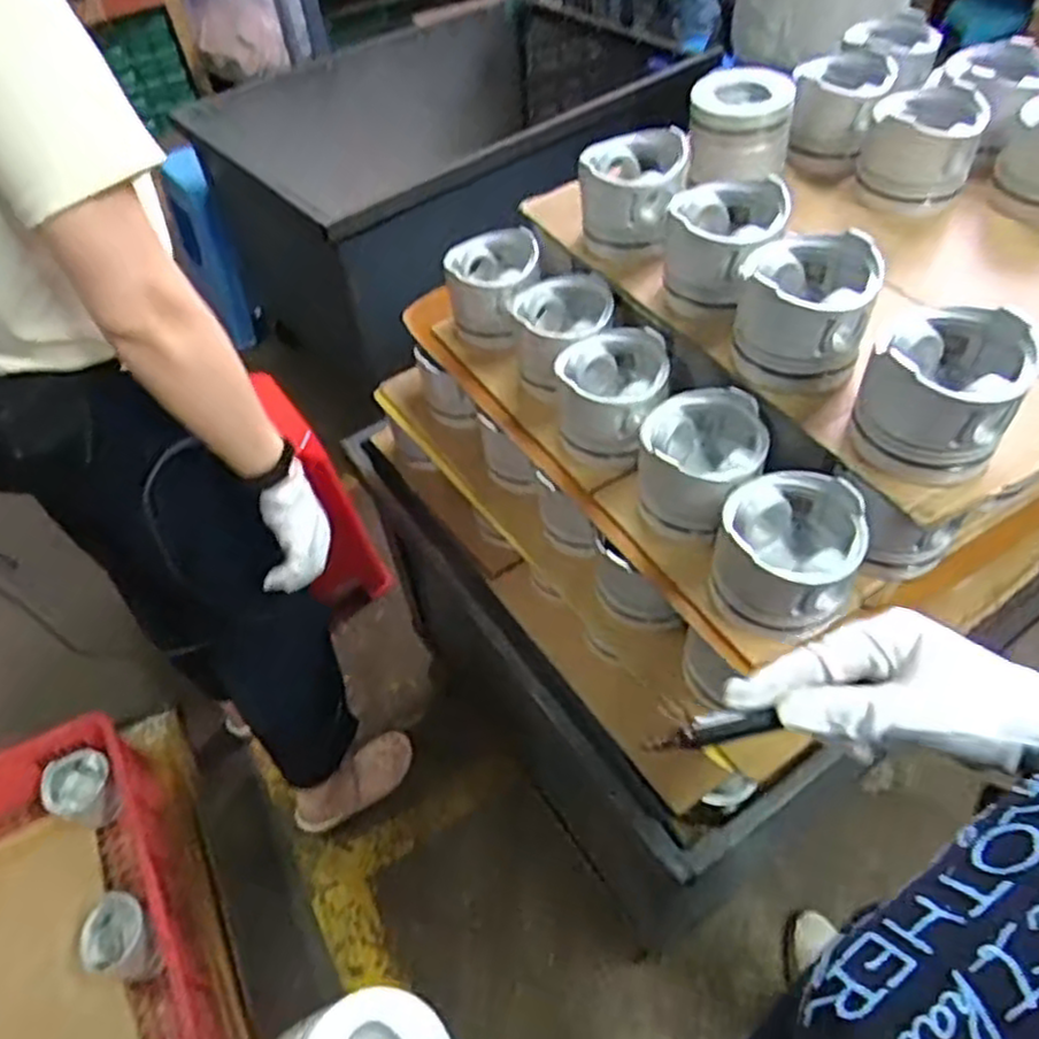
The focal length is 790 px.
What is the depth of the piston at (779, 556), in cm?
59.9
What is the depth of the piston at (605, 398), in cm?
74.4
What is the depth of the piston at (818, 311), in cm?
63.4
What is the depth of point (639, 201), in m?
0.747
